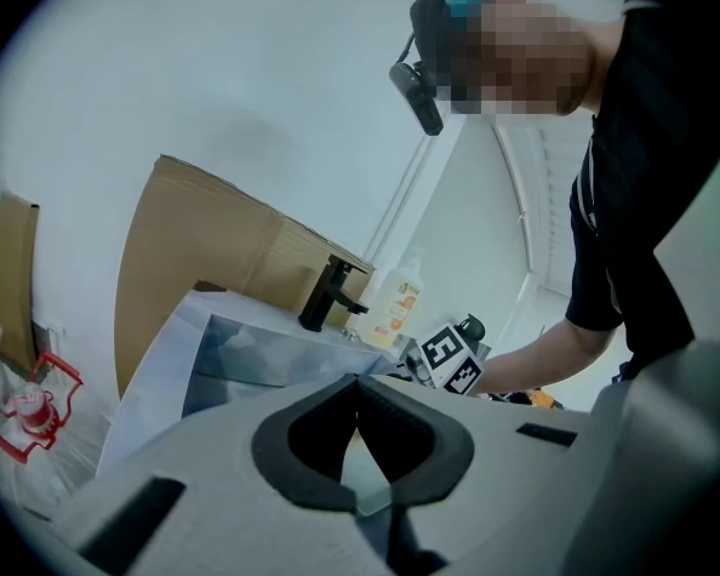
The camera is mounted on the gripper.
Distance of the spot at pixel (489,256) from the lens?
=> 61.0 inches.
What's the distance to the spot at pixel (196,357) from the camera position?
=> 6.2 inches.
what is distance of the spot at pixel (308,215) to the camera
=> 16.7 inches.
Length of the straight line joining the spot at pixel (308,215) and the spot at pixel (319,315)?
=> 9.8 inches.
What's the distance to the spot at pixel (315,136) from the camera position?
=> 14.3 inches.
